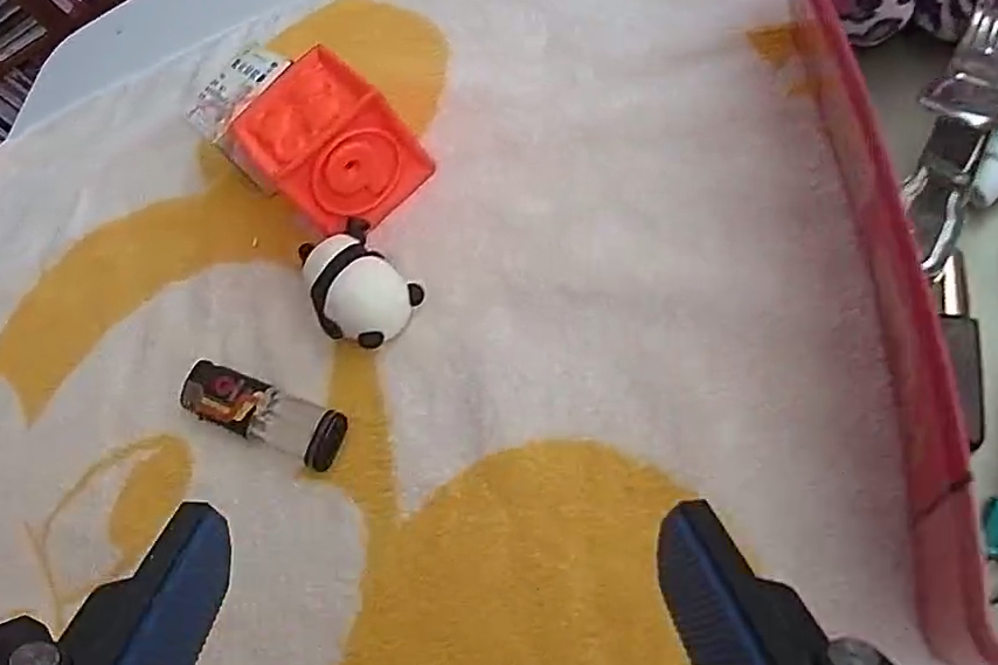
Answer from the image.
Query: Is the orange cube near column 323, row 136 more than 1 inch wide from edge to edge? Write 1 for yes and 0 for no.
Result: 1
Query: Which direction on screen, down or up, brings the orange cube near column 323, row 136 to the panda toy?
Result: down
